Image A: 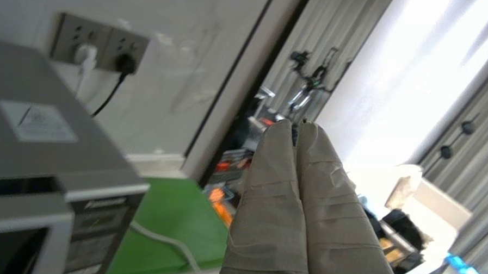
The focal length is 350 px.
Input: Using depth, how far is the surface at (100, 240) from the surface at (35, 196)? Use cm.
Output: 9.8
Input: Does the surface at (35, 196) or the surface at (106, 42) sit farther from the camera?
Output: surface at (106, 42)
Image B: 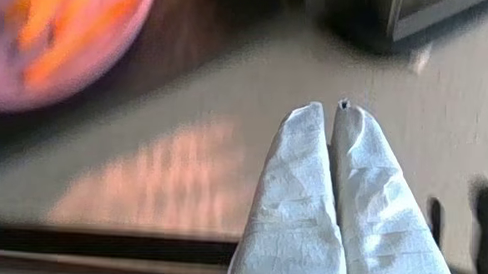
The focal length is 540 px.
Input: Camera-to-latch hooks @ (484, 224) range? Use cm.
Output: 35.5
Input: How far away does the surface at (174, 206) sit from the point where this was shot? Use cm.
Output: 39.7
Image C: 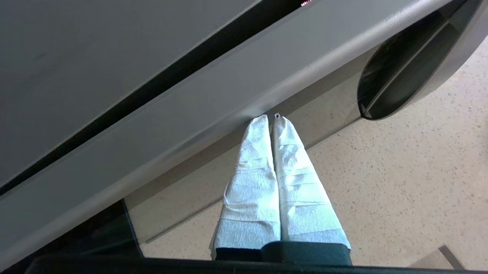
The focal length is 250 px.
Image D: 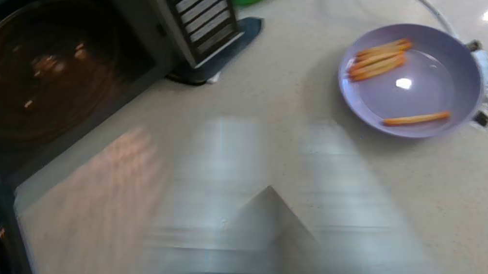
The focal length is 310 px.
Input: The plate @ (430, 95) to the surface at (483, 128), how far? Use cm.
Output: 8.4
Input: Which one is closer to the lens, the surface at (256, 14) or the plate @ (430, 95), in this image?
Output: plate @ (430, 95)
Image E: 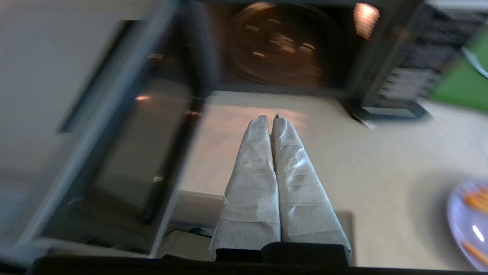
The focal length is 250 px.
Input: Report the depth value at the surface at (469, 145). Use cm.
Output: 51.6
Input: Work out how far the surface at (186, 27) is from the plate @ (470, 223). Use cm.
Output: 63.6
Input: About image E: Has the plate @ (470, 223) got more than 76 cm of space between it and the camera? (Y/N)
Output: N
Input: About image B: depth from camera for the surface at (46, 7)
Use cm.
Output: 37.9
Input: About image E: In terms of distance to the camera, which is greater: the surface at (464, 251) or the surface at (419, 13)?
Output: surface at (464, 251)
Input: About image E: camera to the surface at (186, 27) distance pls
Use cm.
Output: 44.0
